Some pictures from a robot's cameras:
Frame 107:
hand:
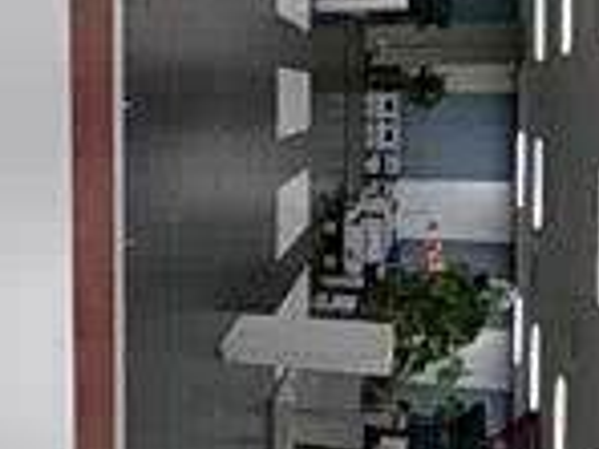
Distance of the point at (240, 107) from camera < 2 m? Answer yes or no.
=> No
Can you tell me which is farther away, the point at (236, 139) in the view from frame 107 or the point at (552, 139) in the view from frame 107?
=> The point at (552, 139) in the view from frame 107, by depth.
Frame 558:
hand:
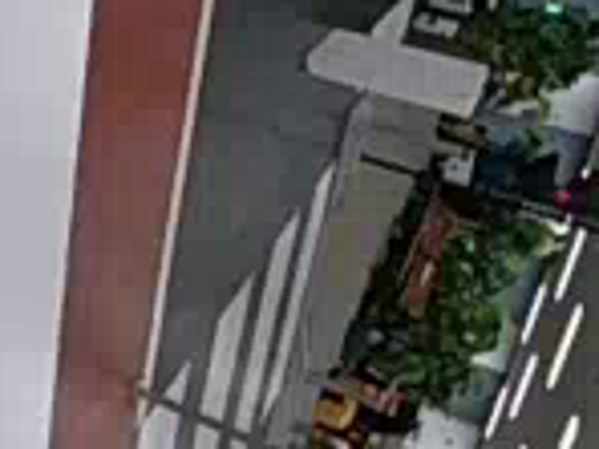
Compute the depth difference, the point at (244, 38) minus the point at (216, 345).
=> About -1.3 m.
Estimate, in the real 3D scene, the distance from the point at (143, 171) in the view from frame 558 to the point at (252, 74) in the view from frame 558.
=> They're about 1.1 m apart.
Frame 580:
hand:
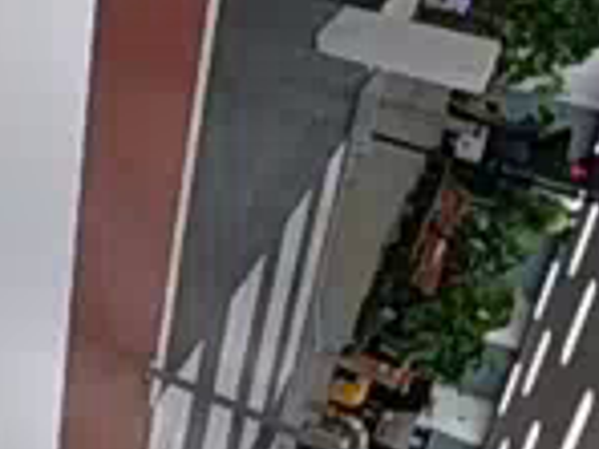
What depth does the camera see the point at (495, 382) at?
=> 15.6 m, roughly.
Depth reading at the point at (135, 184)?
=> Close to 2.9 m.
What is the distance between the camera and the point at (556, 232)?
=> Looks like 13.8 m.
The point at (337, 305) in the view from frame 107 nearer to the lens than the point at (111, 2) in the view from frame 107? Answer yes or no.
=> No
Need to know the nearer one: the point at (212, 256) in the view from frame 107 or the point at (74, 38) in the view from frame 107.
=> The point at (74, 38) in the view from frame 107.
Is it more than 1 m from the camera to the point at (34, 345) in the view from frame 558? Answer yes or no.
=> No
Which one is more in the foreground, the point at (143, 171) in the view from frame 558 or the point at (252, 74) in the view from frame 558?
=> The point at (143, 171) in the view from frame 558 is closer.
